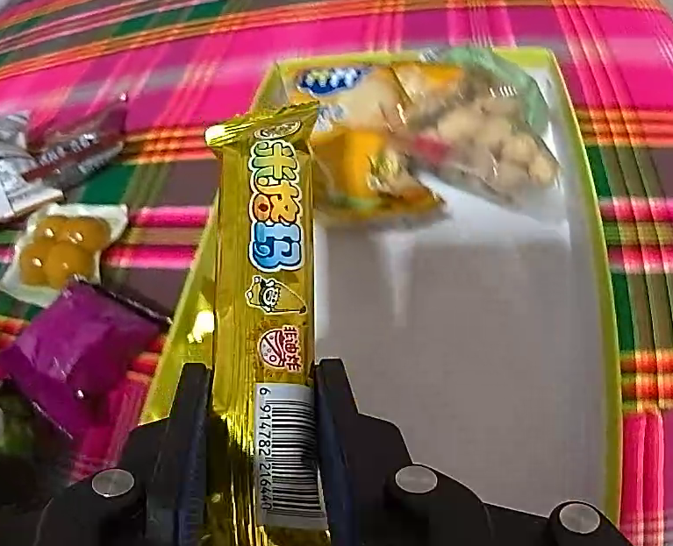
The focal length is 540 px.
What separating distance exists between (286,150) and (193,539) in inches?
3.87

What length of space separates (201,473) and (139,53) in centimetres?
39.4

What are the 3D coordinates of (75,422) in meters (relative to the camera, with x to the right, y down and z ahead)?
(-0.105, 0.064, 0.197)

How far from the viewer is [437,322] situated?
0.687 feet

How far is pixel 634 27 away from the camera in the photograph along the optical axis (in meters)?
0.30

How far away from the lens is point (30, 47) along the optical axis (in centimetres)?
46.9

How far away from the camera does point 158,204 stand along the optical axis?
0.28 m

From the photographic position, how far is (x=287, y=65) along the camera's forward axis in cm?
27.5

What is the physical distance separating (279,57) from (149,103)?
0.315 feet

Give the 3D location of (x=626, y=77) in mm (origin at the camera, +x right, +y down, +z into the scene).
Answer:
(176, -110, 272)

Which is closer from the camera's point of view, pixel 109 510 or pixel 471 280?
pixel 109 510

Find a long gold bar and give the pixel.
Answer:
[275, 273]

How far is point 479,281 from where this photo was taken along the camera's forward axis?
21.6 centimetres

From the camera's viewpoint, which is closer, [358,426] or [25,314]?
[358,426]

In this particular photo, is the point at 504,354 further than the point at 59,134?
No

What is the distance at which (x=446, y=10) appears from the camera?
13.44 inches

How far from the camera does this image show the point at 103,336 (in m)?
0.21

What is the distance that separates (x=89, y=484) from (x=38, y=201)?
27.9cm
